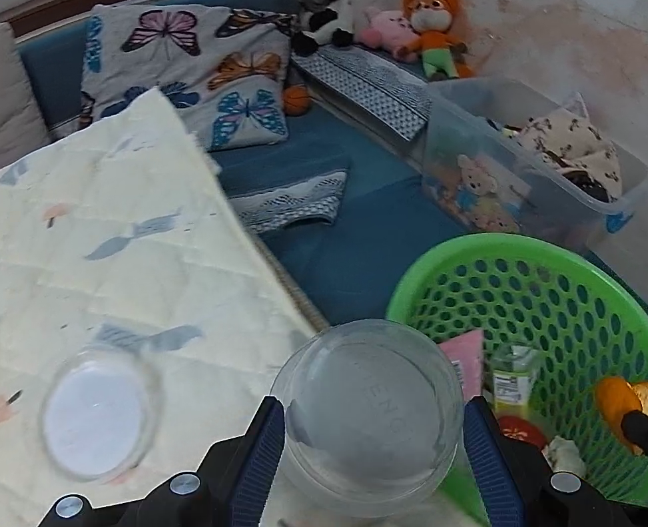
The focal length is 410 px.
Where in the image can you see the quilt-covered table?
(59, 262)

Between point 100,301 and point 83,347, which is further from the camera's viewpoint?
point 100,301

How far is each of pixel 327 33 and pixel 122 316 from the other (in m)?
1.052

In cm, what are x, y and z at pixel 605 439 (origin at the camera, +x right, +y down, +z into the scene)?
(27.0, 16.6, 30.1)

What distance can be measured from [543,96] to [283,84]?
718mm

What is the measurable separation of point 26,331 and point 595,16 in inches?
40.51

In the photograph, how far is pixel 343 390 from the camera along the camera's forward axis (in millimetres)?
152

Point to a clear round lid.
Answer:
(96, 421)

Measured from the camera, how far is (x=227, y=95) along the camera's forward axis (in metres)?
0.983

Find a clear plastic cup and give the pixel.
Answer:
[369, 415]

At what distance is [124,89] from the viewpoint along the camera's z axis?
90.3 cm

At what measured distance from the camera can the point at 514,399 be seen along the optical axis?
369 mm

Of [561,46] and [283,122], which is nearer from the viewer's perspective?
[561,46]

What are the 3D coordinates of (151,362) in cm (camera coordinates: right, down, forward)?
(-11.5, 6.2, 24.9)

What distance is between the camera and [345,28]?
3.336ft

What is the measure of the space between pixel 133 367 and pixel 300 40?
112.6 cm

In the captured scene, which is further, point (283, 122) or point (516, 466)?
point (283, 122)

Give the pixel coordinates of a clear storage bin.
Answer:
(532, 182)

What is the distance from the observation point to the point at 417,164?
0.948m

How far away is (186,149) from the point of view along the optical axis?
1.296 ft

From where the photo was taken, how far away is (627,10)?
53.5 cm
